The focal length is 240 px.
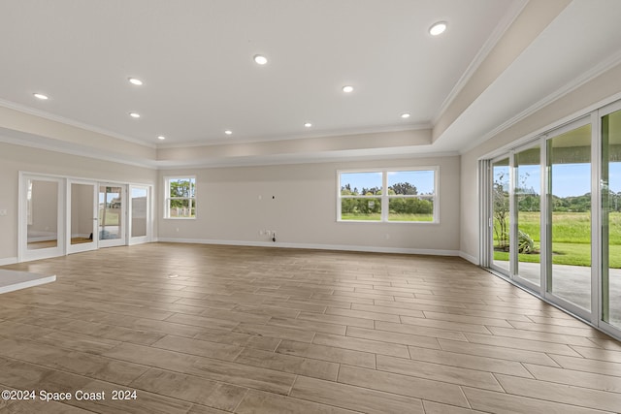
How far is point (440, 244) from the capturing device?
591cm

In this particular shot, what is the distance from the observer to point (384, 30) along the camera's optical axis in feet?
7.72

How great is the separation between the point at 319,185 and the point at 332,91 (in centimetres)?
327

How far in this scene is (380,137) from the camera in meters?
5.34

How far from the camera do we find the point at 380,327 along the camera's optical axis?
7.45ft

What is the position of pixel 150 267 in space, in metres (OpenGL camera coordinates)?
(-3.05, -1.15, -4.58)

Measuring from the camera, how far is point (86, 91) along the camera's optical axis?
3.63 m

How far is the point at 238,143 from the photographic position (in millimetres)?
6305

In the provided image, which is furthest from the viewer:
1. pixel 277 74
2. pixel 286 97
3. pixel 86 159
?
pixel 86 159

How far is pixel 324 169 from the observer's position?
6.66 meters

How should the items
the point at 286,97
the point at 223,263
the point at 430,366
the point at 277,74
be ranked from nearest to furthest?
the point at 430,366
the point at 277,74
the point at 286,97
the point at 223,263

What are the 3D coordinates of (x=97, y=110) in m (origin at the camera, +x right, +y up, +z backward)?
(-3.85, 1.76, -4.34)

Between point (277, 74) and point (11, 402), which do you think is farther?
point (277, 74)

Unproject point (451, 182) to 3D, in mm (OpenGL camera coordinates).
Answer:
(3443, 592, -5844)

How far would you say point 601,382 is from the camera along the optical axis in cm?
154

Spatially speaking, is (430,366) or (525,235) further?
(525,235)

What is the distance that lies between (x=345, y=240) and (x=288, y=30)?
507cm

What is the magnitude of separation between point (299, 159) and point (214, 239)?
146 inches

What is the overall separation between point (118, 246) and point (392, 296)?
770cm

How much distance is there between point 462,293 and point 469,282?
0.62m

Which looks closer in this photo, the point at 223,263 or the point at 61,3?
the point at 61,3

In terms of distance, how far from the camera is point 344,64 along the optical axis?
2939mm

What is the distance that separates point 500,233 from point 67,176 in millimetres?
9373
